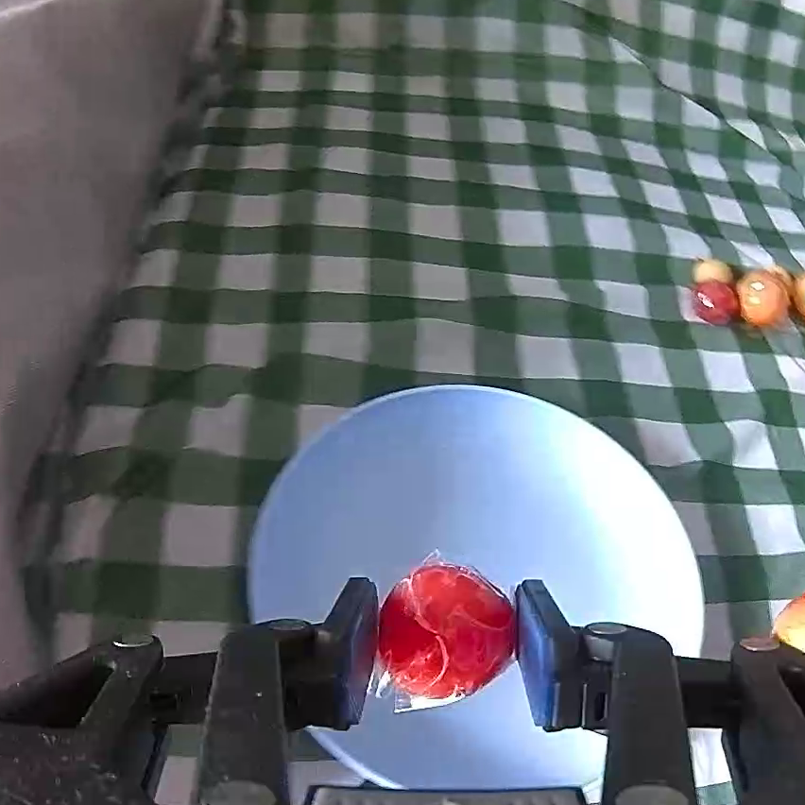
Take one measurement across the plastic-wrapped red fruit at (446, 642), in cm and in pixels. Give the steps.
Physical span ≈ 2.9 cm
Endpoints: (443, 699), (452, 564)
Apparent span = √((452 − 443)² + (699 − 564)²) = 135 px
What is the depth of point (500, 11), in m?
0.529
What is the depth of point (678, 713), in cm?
7.7
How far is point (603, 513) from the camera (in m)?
0.331
